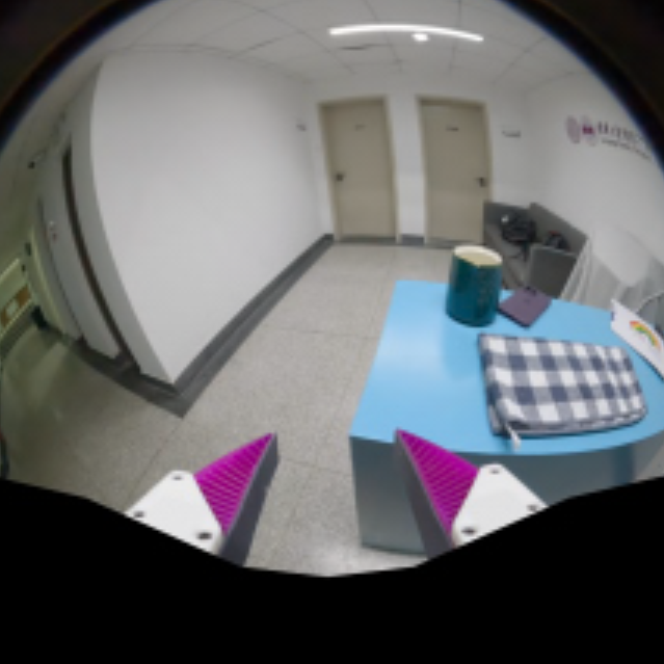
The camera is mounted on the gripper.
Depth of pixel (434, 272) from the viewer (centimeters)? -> 264.6 cm
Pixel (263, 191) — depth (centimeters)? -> 236.9 cm
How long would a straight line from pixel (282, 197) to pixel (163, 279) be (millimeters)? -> 1807 mm
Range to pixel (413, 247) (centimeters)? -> 335.8 cm
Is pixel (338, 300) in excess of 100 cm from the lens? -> Yes
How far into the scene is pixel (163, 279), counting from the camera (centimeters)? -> 141.4 cm
